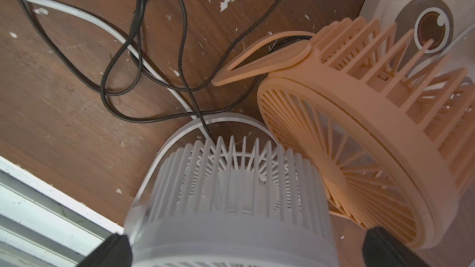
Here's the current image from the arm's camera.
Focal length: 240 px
fingertip advance needed to reach the orange fan @ (393, 133) = 0.029 m.
approach-axis distance from the fingertips to the white fan @ (233, 248) = 0.009 m.
wrist frame vert delta from the gripper axis to the white fan @ (233, 248) = 0.014 m down.
left-right and up-down from the gripper's centerline to the orange fan @ (393, 133) = 0.065 m to the right / 0.030 m up.
